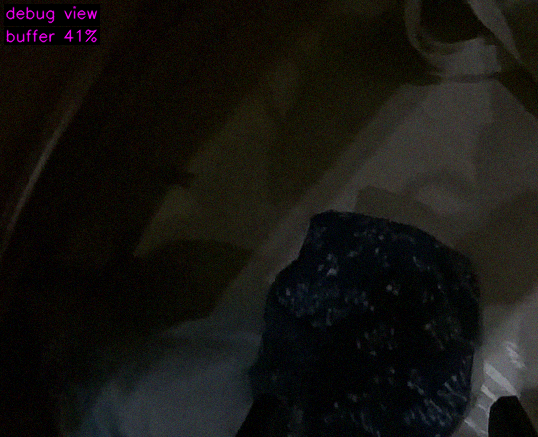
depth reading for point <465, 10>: 15 centimeters
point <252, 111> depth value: 19 centimeters
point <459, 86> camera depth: 14 centimeters
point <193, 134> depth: 20 centimeters
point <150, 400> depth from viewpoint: 14 centimeters
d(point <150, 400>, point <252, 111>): 12 centimeters
